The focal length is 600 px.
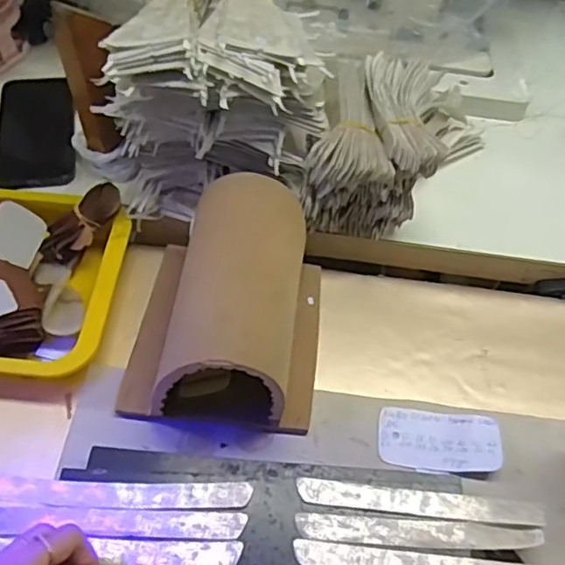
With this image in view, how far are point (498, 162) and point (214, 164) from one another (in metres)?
0.324

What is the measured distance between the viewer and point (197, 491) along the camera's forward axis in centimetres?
44.2

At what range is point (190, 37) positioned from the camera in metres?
0.477

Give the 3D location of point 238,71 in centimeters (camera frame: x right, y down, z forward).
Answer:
(-3.5, -16.8, 47.7)

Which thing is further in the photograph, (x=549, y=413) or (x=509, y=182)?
(x=509, y=182)

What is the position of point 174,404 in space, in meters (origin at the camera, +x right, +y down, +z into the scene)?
(-0.093, 0.105, 0.516)

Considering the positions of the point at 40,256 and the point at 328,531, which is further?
the point at 40,256

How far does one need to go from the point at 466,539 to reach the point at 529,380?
183 millimetres

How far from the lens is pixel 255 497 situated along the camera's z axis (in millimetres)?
442

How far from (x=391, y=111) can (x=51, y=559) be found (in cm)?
45.1

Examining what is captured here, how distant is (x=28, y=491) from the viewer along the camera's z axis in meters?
0.434

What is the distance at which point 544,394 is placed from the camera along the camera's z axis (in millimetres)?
548

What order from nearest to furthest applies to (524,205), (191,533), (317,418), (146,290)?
(191,533) < (317,418) < (146,290) < (524,205)

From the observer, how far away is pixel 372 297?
2.000 feet

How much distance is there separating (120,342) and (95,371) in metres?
0.036

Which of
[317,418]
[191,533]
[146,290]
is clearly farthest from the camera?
[146,290]

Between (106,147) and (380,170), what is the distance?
278 millimetres

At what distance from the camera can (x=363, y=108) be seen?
0.575m

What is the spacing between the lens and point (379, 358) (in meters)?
0.571

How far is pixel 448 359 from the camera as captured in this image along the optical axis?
57.2 centimetres

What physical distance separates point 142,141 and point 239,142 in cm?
9.3

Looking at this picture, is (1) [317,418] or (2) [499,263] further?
(2) [499,263]

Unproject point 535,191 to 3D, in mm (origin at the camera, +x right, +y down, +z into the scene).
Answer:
(280, -100, 663)
